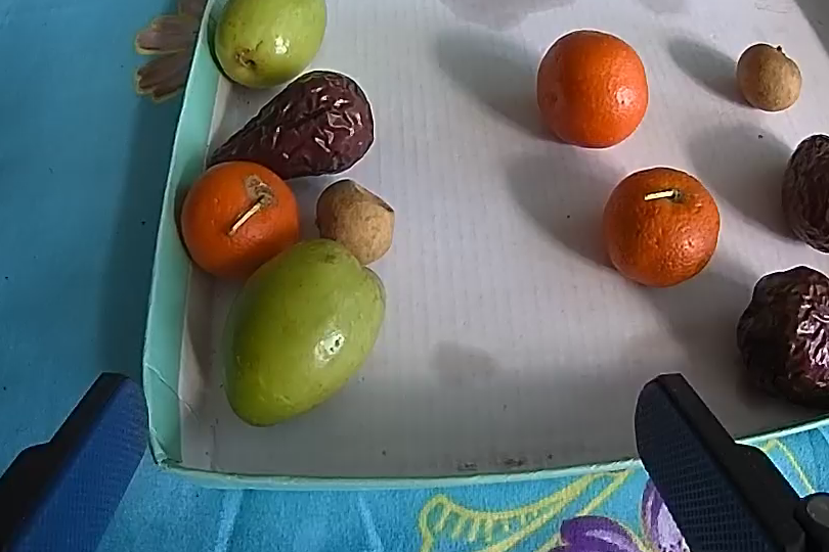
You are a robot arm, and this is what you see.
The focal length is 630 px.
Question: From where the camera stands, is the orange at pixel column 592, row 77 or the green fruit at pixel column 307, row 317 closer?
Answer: the green fruit

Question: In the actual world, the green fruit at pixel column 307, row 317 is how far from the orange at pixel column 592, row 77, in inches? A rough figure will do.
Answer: ~4 inches

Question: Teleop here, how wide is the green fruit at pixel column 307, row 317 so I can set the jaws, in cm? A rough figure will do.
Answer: ~5 centimeters

